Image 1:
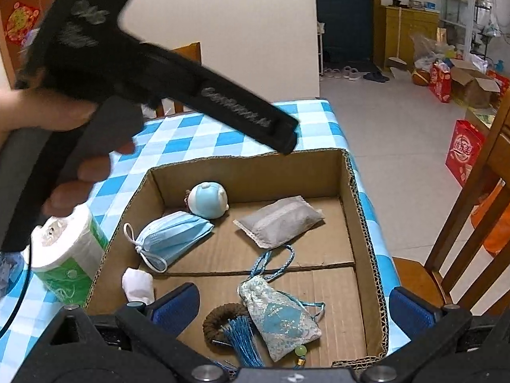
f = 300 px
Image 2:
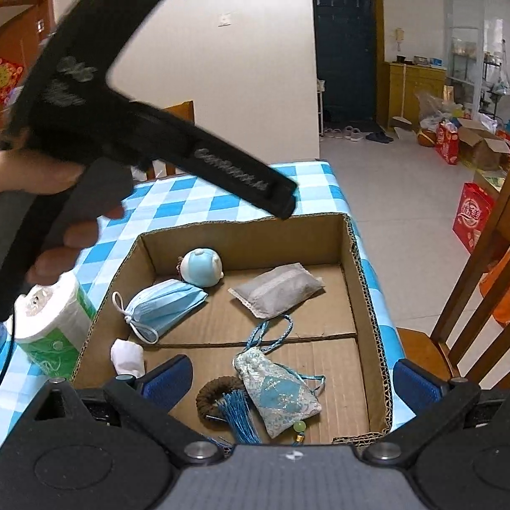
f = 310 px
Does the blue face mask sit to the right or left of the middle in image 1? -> Left
